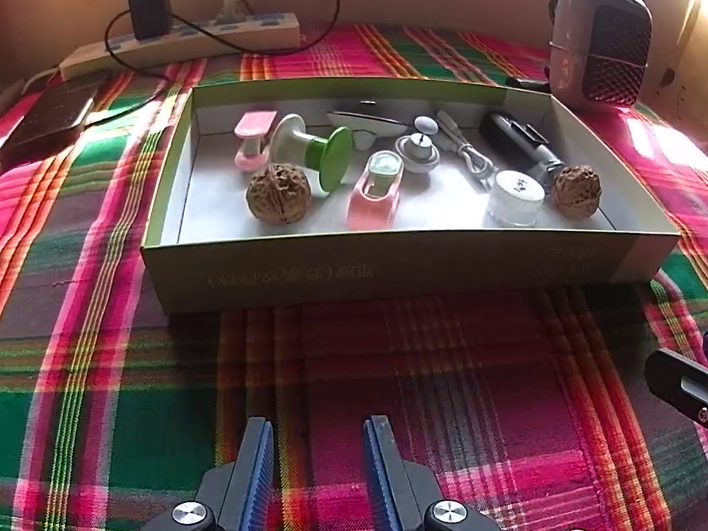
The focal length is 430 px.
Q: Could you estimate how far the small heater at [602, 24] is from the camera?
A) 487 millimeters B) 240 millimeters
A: B
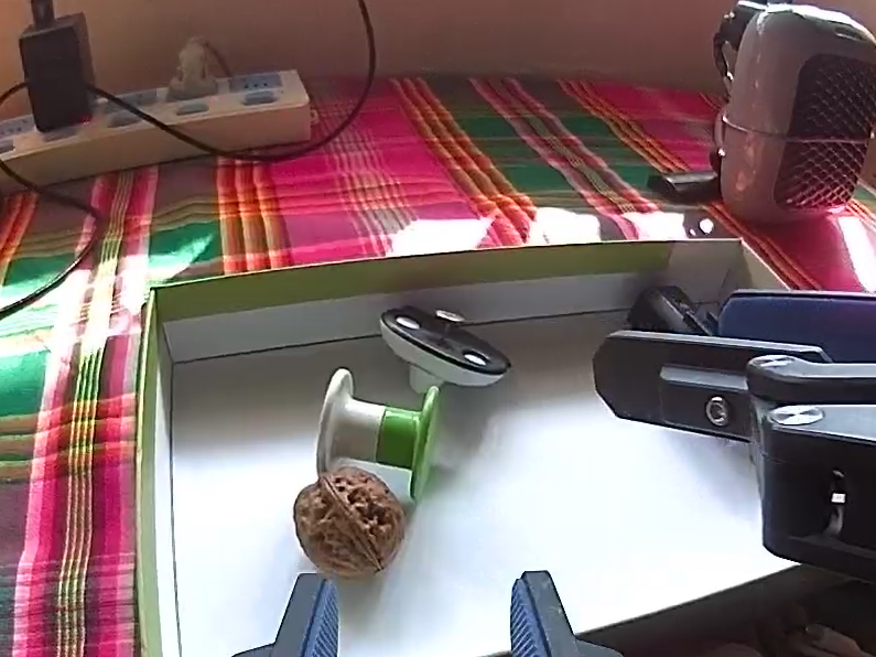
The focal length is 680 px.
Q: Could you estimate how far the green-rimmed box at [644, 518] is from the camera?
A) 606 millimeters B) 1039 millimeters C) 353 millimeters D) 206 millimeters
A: D
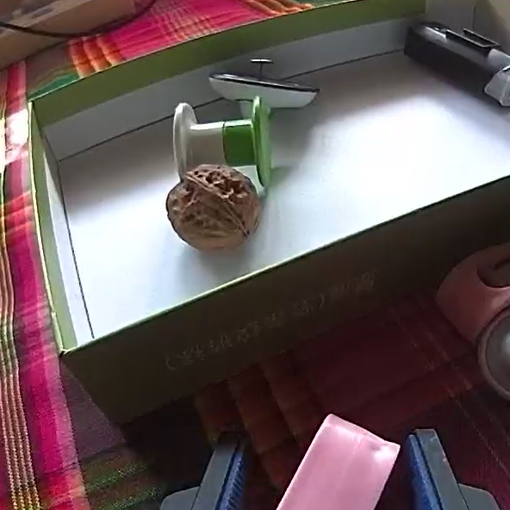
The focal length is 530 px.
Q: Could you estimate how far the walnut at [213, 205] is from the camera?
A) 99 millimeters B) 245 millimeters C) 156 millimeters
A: C
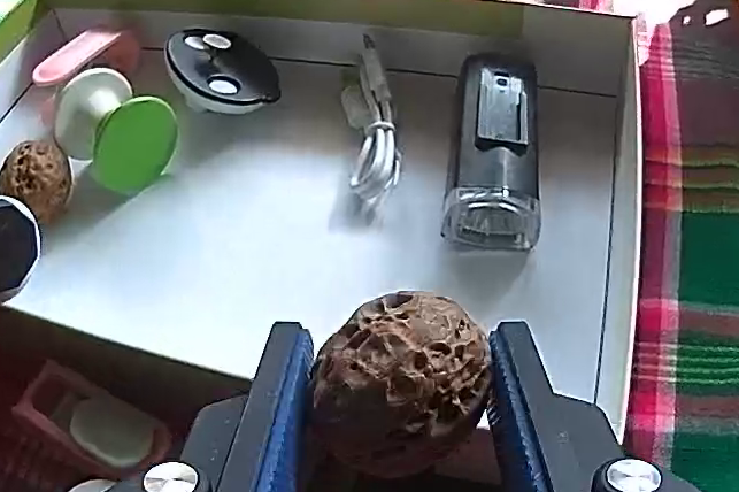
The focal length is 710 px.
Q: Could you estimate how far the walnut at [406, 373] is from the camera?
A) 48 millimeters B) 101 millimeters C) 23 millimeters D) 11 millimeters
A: B
